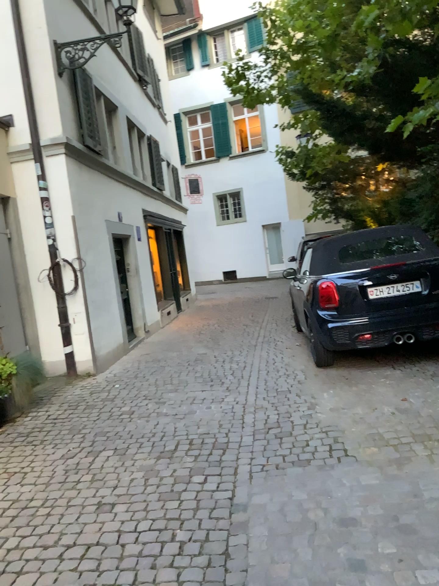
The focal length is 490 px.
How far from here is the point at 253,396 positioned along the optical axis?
4.59m

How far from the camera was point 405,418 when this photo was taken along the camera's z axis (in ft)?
11.6

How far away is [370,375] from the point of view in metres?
4.66

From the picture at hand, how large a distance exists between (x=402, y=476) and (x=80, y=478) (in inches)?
78.8

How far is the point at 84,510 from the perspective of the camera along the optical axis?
9.12 feet

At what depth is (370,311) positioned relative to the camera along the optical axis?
495 centimetres

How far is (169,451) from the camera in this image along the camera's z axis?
3.50 m

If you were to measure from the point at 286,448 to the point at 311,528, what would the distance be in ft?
3.21

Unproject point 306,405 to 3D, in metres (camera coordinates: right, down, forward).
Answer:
(0.74, 1.00, 4.13)

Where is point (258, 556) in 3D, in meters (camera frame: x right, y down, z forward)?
(0.18, 1.21, 2.20)

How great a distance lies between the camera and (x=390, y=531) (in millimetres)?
2238

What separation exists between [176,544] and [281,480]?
0.77 metres

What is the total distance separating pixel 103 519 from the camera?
2.66 metres

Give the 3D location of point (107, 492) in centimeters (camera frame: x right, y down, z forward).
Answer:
(-67, 125, 297)

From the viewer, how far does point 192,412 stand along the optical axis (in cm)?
433
